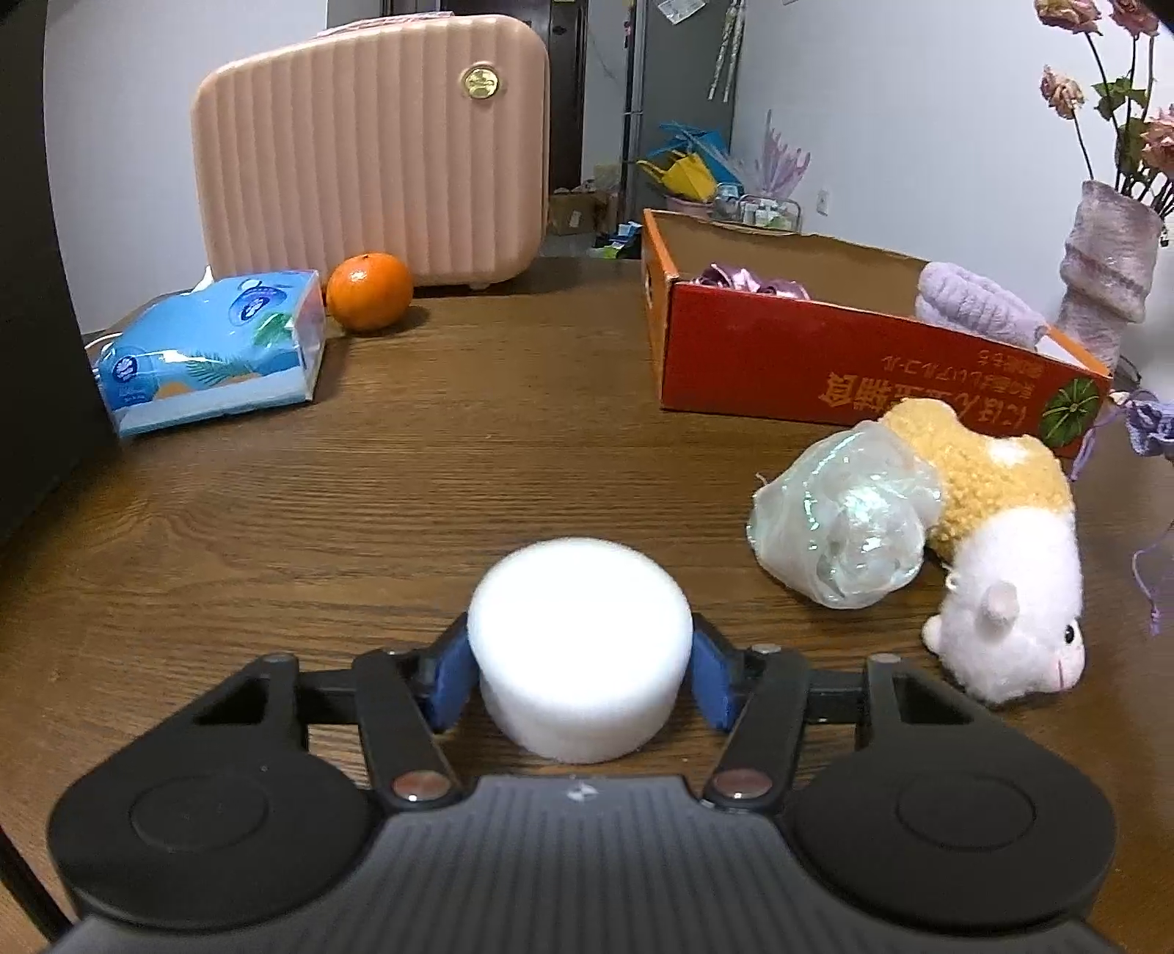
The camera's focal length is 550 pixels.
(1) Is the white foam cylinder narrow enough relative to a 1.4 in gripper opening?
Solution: No
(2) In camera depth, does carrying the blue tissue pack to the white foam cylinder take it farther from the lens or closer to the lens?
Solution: Closer
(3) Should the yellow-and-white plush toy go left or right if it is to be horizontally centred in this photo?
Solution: Left
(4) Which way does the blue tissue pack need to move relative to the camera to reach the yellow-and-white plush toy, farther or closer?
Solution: Closer
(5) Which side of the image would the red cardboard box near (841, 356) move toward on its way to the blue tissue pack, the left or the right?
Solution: Left
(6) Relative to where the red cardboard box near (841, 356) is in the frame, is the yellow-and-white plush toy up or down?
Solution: Down
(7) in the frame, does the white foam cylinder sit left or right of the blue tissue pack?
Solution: Right
